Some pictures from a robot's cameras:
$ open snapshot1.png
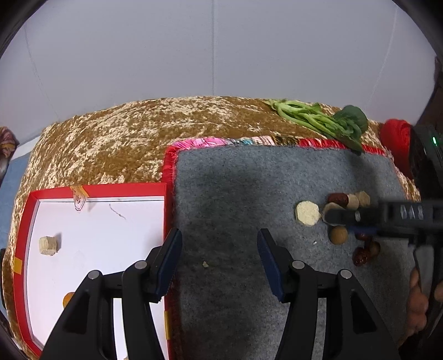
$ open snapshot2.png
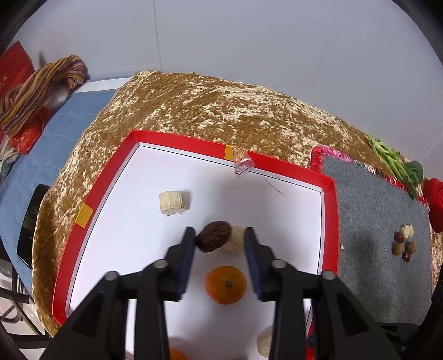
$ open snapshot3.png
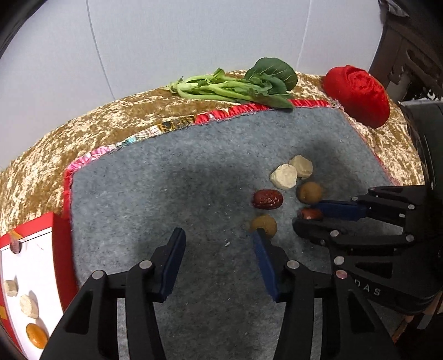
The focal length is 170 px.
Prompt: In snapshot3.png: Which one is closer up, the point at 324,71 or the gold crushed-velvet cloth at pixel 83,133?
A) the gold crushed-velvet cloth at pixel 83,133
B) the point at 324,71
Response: A

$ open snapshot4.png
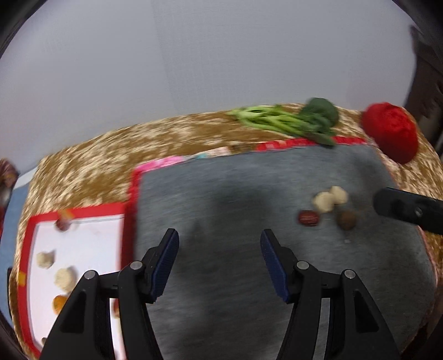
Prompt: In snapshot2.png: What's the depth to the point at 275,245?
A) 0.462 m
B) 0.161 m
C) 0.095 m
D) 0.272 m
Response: B

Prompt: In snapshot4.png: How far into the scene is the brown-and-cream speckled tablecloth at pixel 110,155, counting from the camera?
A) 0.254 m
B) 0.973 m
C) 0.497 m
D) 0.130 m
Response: A

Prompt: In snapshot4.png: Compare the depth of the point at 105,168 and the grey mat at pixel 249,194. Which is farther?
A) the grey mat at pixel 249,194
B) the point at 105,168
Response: B

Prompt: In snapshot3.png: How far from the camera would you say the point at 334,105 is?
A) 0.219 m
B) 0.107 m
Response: A

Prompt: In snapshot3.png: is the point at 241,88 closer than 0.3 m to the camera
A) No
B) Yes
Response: B

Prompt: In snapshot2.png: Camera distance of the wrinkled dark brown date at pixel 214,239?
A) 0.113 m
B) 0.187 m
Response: A

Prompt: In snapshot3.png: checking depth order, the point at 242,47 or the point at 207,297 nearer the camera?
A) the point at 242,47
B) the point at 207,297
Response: B

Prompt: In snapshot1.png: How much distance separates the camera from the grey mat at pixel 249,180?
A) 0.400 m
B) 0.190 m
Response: B

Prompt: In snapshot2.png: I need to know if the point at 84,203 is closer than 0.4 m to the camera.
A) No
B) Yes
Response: B

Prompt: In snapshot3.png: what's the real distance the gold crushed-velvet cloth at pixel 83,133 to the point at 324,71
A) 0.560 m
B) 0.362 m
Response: A

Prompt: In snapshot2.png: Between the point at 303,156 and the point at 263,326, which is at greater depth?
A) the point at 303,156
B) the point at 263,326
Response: A

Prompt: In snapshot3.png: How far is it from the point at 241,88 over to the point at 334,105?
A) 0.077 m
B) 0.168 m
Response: B

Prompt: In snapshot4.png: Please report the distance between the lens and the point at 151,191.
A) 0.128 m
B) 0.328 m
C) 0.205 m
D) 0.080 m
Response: C

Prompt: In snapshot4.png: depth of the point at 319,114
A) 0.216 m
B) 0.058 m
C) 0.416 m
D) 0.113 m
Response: A

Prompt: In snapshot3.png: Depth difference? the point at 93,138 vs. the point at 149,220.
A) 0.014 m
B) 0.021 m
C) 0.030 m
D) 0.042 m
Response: D

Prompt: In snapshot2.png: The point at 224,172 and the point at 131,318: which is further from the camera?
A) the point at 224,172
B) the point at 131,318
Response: A

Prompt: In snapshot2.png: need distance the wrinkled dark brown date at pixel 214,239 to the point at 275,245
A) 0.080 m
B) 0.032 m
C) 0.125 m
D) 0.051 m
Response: A

